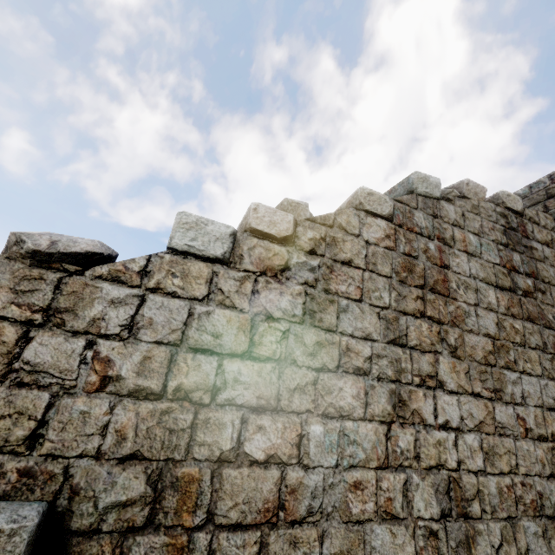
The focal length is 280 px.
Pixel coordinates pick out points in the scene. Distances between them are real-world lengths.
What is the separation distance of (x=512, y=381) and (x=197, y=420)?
4.84 meters

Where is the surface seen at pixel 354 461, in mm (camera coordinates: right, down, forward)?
(839, 2016, 3035)

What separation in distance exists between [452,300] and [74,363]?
4.97m

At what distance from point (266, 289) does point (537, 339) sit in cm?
513

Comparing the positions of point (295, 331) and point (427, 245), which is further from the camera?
point (427, 245)

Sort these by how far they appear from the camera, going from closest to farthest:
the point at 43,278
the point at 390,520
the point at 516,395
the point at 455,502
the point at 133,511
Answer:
the point at 133,511, the point at 43,278, the point at 390,520, the point at 455,502, the point at 516,395

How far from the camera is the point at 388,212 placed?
173 inches

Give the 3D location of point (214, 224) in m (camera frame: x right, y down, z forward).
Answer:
(-0.71, -0.60, 3.14)

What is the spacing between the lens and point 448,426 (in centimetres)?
368

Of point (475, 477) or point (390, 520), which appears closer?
point (390, 520)

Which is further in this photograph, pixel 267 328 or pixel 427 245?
pixel 427 245

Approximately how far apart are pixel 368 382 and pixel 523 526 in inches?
113

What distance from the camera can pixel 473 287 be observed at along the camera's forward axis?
4.71 metres

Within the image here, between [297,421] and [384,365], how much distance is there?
1385 mm

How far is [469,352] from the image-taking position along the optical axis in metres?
4.22

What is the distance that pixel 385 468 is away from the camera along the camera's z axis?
3.16 m

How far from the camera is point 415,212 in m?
4.71

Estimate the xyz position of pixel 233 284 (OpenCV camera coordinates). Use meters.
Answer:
(-0.49, 0.08, 3.08)

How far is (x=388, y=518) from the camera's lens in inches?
118

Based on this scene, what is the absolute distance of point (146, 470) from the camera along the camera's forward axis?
2.30 meters

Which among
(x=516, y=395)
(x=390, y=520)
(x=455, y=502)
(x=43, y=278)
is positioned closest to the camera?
(x=43, y=278)

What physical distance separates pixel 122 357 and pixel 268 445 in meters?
1.62

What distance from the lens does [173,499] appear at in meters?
2.32
